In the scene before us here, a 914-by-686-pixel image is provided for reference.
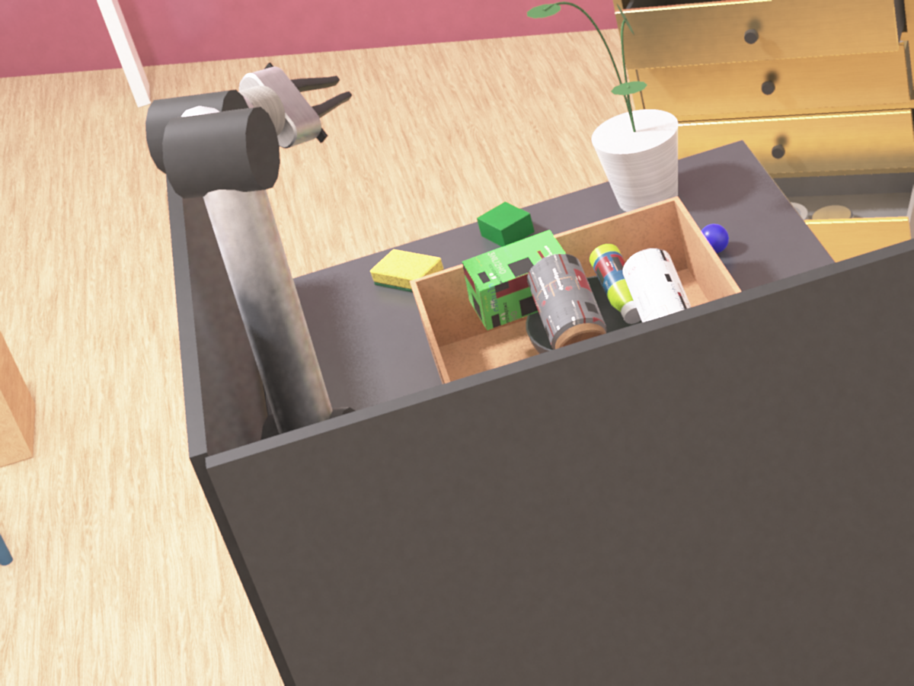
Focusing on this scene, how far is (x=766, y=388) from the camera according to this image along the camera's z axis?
1868 mm

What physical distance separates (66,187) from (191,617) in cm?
203.1

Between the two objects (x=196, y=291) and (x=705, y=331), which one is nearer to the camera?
(x=705, y=331)

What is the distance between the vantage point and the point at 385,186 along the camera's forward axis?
14.707 ft

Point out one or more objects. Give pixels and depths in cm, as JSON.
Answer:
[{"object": "can", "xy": [654, 284], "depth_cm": 226.1}, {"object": "block", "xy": [505, 224], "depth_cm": 268.6}]

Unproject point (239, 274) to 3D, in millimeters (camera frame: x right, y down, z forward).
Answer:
(-259, -82, 2063)

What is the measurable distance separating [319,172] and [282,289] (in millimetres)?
2590

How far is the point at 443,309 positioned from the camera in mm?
2477

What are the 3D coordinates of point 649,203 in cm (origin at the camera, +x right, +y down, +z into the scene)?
(29.6, -21.5, 266.5)

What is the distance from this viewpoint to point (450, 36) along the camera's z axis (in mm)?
5115

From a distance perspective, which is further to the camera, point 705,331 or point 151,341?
point 151,341

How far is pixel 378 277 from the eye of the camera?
105.61 inches

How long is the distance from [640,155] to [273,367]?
76.1 cm

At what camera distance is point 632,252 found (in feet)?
8.165

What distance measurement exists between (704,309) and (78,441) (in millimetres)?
2328

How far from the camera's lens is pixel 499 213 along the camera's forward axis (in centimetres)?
272.0

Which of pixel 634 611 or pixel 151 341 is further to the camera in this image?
pixel 151 341

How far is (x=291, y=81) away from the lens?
7.618ft
